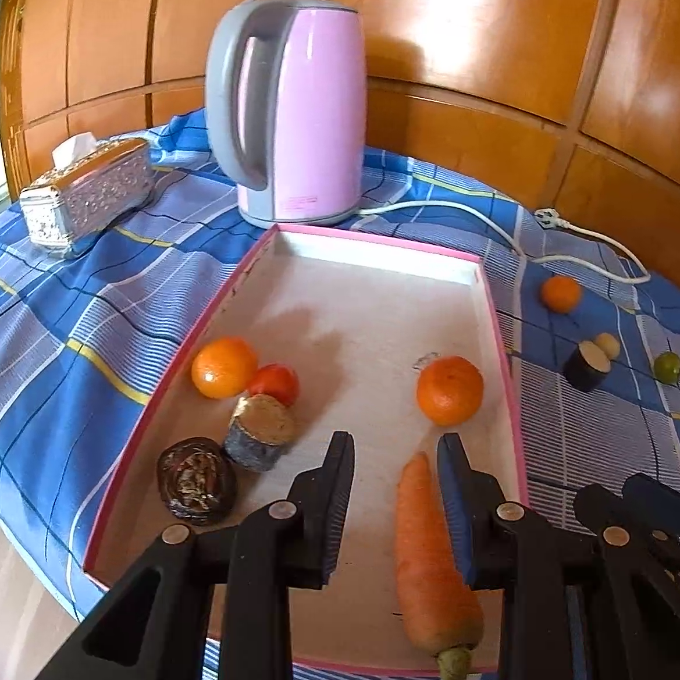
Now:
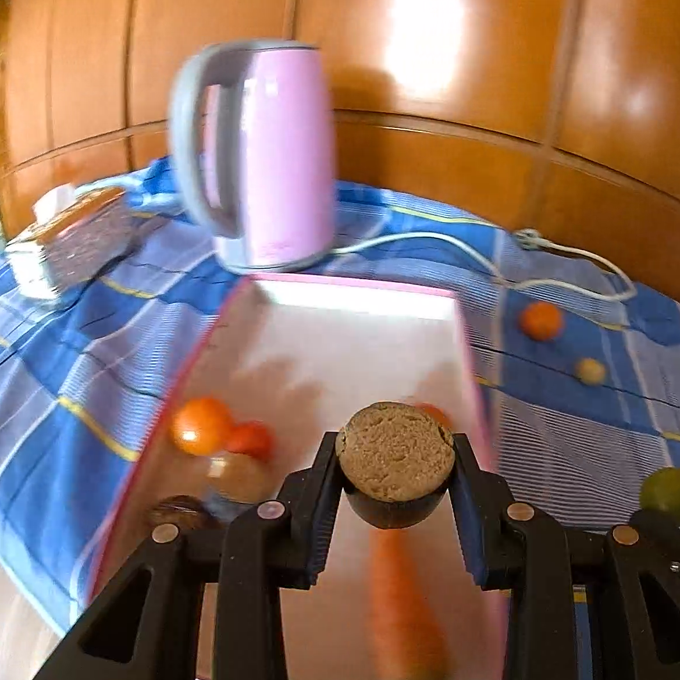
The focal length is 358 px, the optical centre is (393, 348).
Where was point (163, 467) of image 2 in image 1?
[179, 409]
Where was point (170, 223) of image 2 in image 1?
[189, 177]
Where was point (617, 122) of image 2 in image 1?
[643, 115]
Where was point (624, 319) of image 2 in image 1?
[637, 303]
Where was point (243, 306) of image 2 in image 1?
[268, 255]
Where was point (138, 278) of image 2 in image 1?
[155, 228]
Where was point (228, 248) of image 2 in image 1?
[252, 201]
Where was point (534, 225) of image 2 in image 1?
[554, 206]
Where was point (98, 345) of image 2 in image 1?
[111, 289]
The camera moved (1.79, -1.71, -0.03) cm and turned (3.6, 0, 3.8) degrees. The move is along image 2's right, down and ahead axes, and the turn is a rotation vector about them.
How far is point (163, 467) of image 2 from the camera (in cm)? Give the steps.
Same point in image 1: (179, 409)
Lens distortion: too large to triangulate
Depth ≈ 16.9 cm
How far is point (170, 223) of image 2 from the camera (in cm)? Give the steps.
Same point in image 1: (189, 177)
Lens distortion: too large to triangulate
Depth ≈ 43.6 cm
